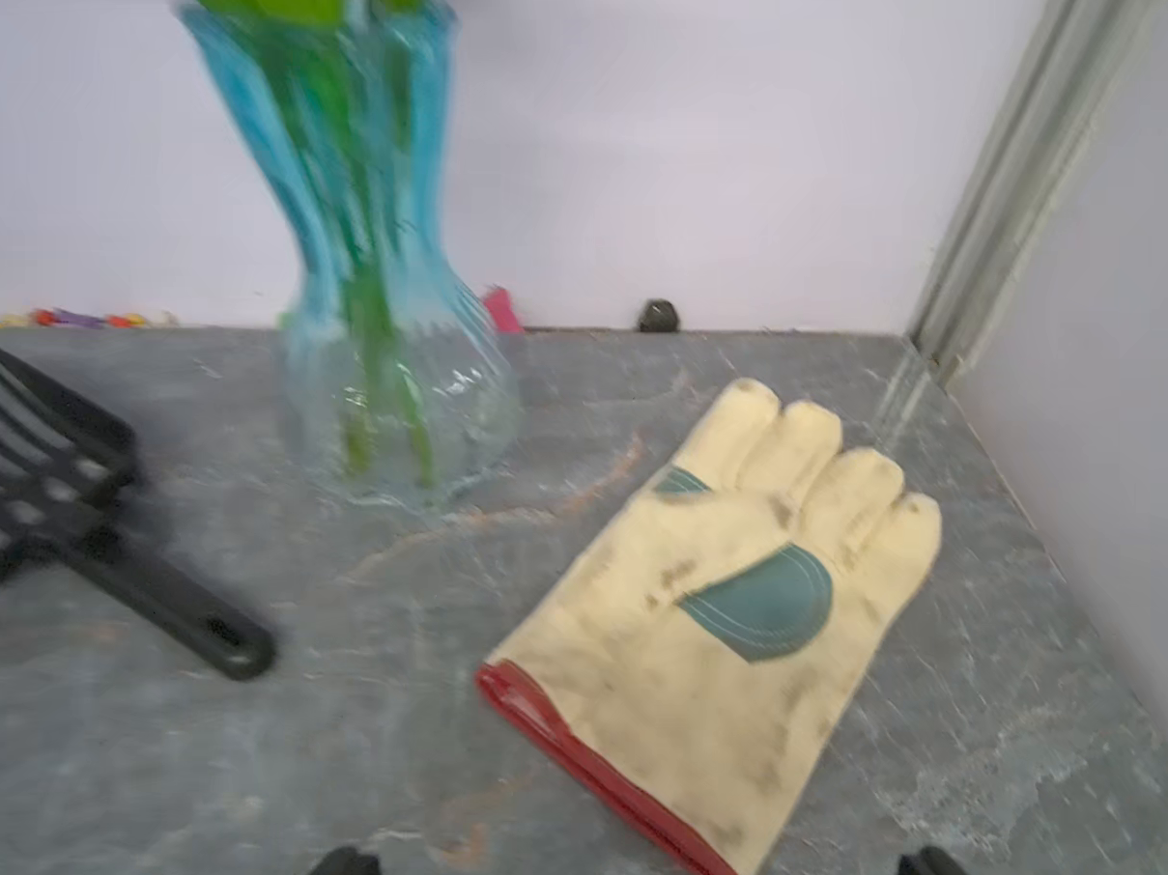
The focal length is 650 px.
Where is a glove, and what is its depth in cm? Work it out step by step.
Position in the image: (711, 608)
Opposite edges: (611, 521), (843, 708)
Size in the image = sqrt((843 - 611)^2 + (708 - 521)^2) = 298 px
Physical size ≈ 12.9 cm
Depth = focal length * physical size / size in the image = 650 * 12.9 / 298 = 28.1 cm
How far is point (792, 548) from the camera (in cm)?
31.1
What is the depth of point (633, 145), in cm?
38.7
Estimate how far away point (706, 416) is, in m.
0.371
